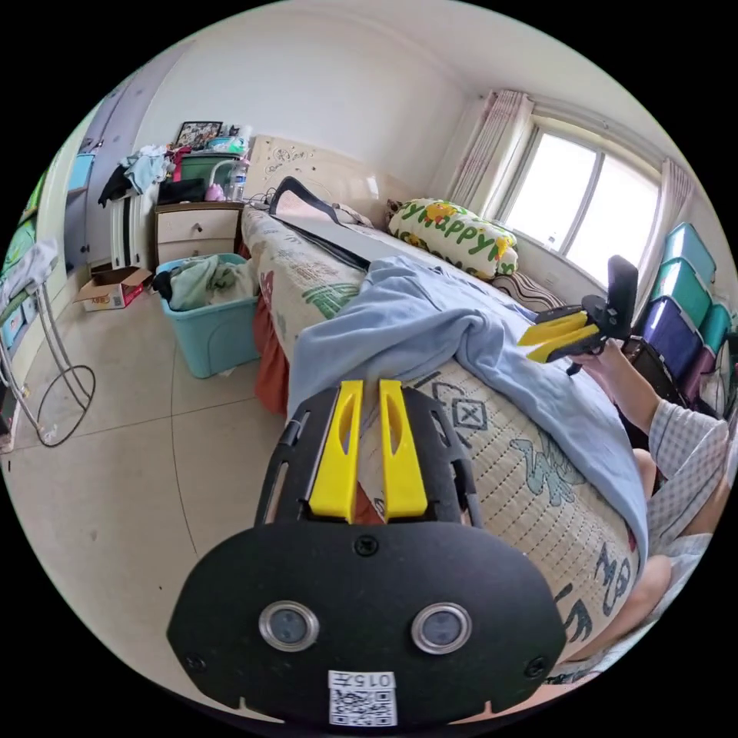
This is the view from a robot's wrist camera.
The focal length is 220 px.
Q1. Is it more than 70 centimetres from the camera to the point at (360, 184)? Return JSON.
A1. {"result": true}

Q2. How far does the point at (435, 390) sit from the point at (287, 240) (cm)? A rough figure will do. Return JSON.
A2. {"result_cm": 64}

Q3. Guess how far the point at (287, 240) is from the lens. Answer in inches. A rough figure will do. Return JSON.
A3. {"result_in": 22}

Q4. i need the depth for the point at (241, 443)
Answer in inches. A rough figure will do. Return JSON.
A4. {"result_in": 23}

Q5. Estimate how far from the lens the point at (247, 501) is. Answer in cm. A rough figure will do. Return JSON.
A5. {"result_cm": 47}

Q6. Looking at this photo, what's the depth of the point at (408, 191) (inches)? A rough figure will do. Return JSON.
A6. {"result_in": 79}

